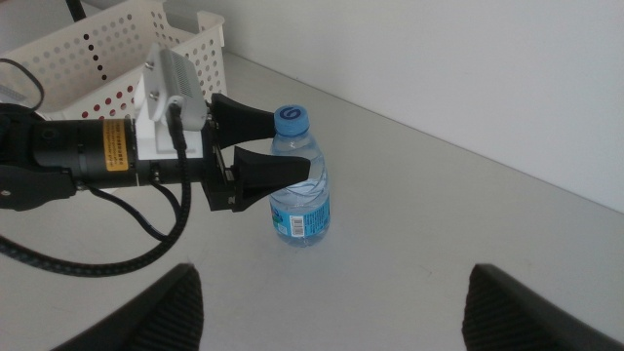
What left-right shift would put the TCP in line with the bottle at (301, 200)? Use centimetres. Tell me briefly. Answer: 1.6 cm to the left.
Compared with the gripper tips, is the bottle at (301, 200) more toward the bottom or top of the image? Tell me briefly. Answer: The bottle at (301, 200) is nearer the top of the image than the gripper tips.
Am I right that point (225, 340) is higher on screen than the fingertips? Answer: No.
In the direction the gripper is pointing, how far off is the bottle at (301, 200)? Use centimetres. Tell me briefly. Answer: Roughly 30.4 cm ahead of the tips.
